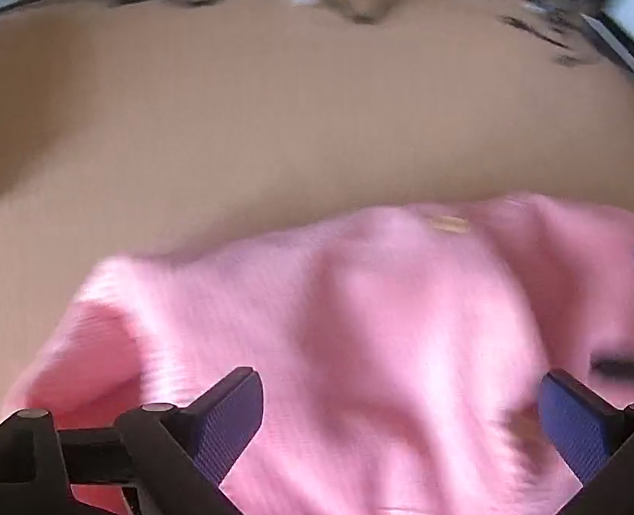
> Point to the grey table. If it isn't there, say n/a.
n/a
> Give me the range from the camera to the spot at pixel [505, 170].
381mm.
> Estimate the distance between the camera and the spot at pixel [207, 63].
364mm.
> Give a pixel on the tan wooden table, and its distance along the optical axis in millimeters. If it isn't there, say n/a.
[257, 102], 354mm
